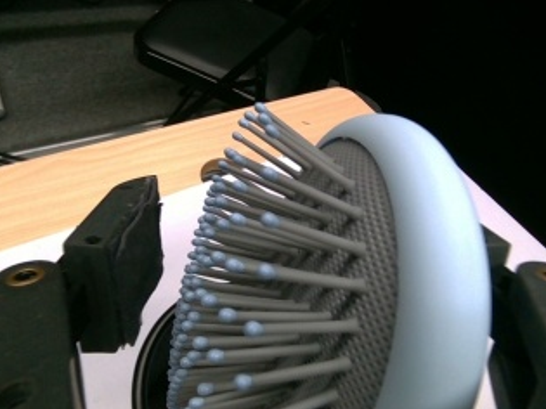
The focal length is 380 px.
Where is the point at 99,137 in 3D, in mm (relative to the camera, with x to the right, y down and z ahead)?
(-559, -215, 1169)

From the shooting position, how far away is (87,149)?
35.2cm

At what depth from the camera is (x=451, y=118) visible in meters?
1.019

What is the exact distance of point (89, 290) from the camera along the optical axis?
78 millimetres

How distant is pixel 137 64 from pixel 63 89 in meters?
0.304

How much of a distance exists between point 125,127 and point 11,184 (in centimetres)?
98.7

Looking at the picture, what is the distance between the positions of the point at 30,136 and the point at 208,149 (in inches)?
39.14

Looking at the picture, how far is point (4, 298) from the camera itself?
0.214ft

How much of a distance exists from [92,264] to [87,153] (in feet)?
1.028

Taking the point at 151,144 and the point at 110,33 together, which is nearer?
the point at 151,144

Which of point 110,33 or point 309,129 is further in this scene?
point 110,33

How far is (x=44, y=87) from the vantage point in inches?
48.45

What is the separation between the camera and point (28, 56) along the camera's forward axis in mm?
1300

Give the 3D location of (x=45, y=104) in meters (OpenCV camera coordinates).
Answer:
(-0.754, -0.331, 1.189)

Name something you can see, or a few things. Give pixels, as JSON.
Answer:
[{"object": "pale blue hairbrush", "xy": [361, 274]}]

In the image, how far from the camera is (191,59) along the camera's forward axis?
826 millimetres

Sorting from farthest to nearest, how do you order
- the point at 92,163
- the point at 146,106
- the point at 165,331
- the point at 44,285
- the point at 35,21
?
the point at 35,21 > the point at 146,106 > the point at 92,163 > the point at 165,331 > the point at 44,285

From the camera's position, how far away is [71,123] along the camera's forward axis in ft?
3.845
